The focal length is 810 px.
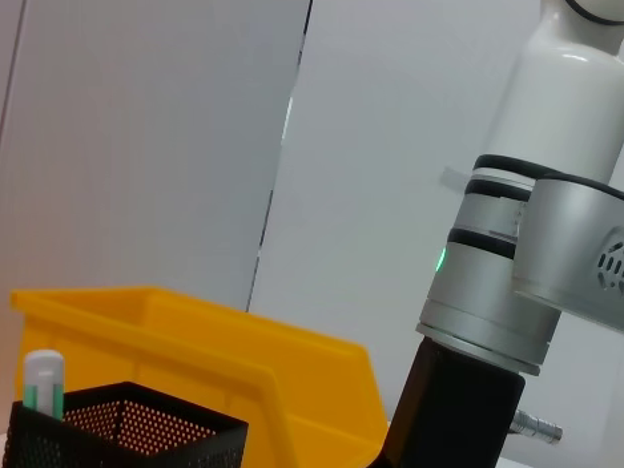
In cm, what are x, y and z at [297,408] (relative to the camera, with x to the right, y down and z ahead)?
(-1.0, 12.3, 56.6)

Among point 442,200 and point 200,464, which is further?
point 442,200

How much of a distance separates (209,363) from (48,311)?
112 mm

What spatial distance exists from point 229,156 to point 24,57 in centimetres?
29.0

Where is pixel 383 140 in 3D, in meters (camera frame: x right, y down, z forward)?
(0.078, -0.102, 0.879)

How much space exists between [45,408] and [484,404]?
0.176 metres

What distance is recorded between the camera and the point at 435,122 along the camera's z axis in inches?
33.94

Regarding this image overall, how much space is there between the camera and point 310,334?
0.572m

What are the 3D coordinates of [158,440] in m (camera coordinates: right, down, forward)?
(-0.072, 0.099, 0.388)

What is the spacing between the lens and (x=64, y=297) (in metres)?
0.533

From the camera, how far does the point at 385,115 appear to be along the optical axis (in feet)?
2.883

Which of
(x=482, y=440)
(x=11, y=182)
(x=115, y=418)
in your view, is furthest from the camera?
(x=11, y=182)

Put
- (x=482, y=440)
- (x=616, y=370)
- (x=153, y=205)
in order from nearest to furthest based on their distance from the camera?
(x=482, y=440) → (x=153, y=205) → (x=616, y=370)

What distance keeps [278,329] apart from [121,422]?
19.3cm

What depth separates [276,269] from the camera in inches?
36.08

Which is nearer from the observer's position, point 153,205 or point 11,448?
point 11,448

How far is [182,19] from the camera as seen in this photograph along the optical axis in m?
0.697

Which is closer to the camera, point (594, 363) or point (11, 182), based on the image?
point (11, 182)

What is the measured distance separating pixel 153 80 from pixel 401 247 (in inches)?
13.01

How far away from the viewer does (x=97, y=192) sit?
0.639m

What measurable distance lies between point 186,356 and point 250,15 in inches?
17.46

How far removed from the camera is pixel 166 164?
718mm

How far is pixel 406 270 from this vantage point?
87.1 centimetres
